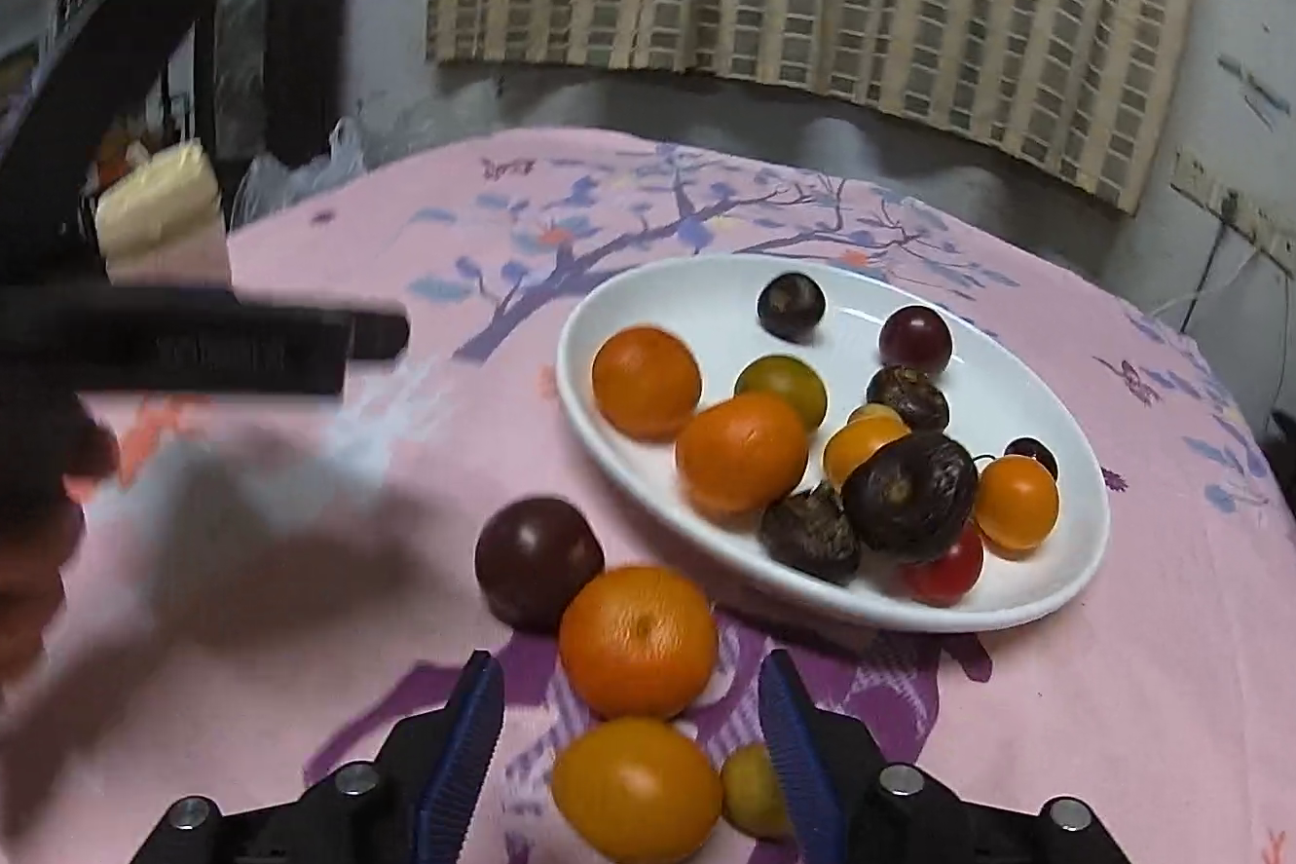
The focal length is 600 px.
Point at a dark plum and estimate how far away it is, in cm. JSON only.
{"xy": [536, 566], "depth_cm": 16.7}
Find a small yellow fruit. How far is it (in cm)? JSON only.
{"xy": [754, 792], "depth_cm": 13.2}
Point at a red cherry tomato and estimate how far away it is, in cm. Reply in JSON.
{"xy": [948, 571], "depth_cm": 17.8}
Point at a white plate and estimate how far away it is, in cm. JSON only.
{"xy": [1059, 551], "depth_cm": 19.9}
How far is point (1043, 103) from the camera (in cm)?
56.4
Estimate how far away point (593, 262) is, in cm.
37.1
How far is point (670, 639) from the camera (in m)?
0.151
